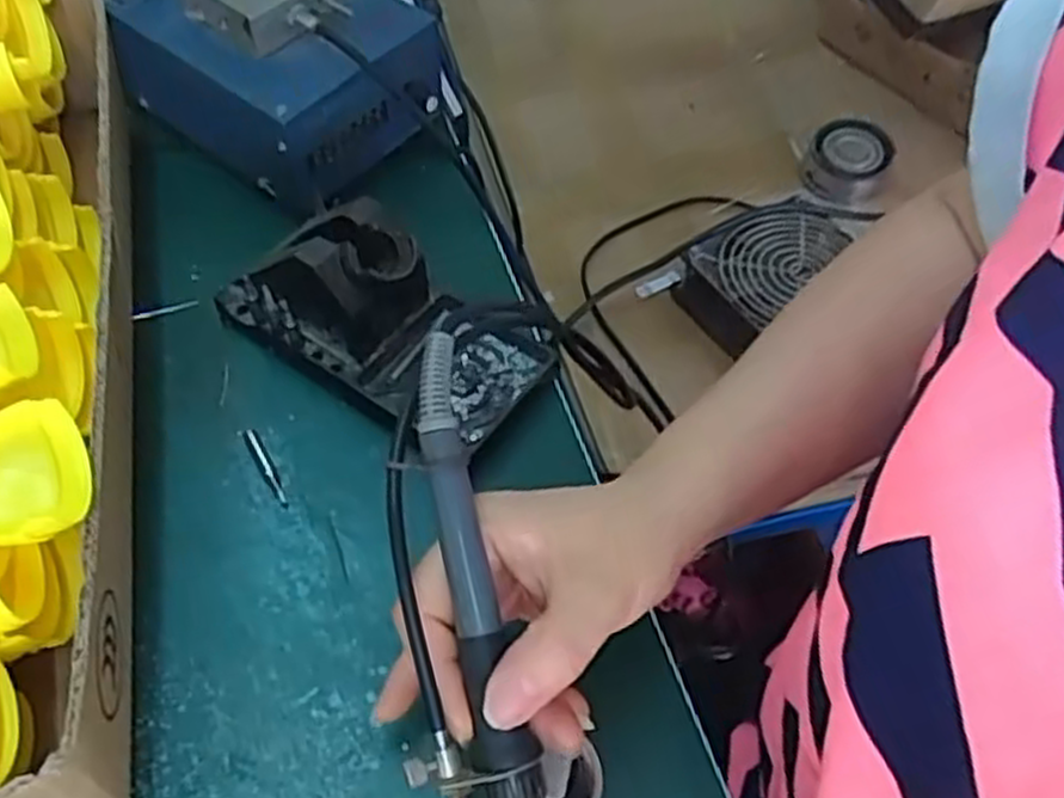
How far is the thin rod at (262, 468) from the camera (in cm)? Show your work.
Opposite edges: (246, 429), (287, 507)
True span ≈ 4.0 cm
Apparent span = sqrt((287 - 246)^2 + (507 - 429)^2) = 88 px
Focal length ≈ 940 px
Distance from the camera = focal length * true span / apparent span = 940 * 4.0 / 88 = 42.7 cm
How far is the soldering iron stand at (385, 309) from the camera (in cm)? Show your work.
Opposite edges: (274, 249), (500, 430)
True span ≈ 13.3 cm
Apparent span = sqrt((500 - 274)^2 + (430 - 249)^2) = 290 px
Distance from the camera = focal length * true span / apparent span = 940 * 13.3 / 290 = 43.1 cm
